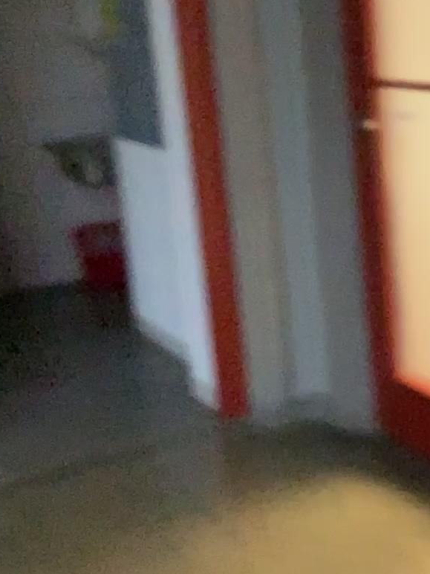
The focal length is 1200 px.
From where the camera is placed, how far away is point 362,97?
11.4 feet

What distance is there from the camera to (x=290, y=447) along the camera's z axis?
3744 millimetres

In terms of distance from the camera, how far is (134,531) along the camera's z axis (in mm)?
3273

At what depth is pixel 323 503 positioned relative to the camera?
3318 mm

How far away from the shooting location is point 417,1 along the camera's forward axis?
137 inches

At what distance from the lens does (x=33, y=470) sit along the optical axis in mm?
3758

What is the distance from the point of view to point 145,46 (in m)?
4.30

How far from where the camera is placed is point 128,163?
478 cm

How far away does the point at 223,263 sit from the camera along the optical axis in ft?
12.6
